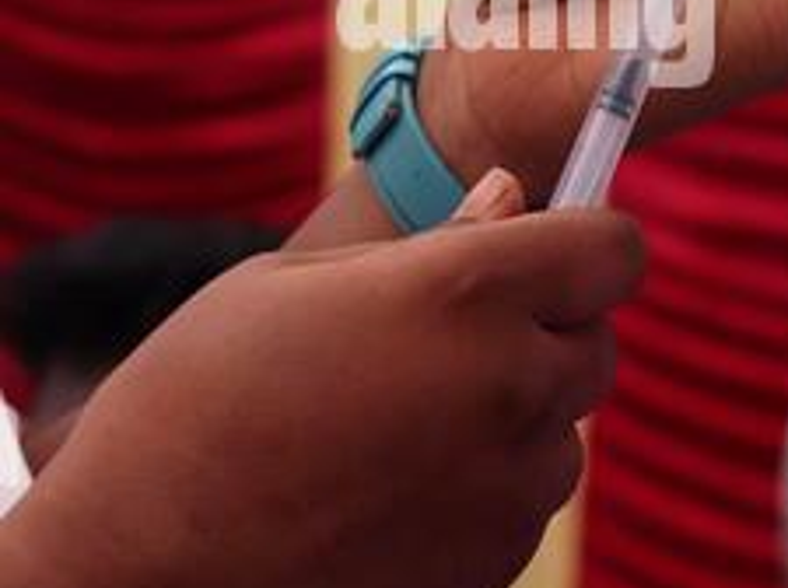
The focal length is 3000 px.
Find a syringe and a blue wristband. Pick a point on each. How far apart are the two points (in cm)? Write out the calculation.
Syringe: at (632, 71), depth ~ 63.2 cm
Blue wristband: at (401, 145), depth ~ 69.2 cm
Difference across the image ~ 5.4 cm
Depth difference = 69.2 - 63.2 = 6.0 cm
Distance = sqrt(difference across the image**2 + depth difference**2) = sqrt(5.4**2 + 6.0**2) = 8.1 cm
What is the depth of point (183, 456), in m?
0.55
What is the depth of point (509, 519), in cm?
56.5
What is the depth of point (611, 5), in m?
0.68
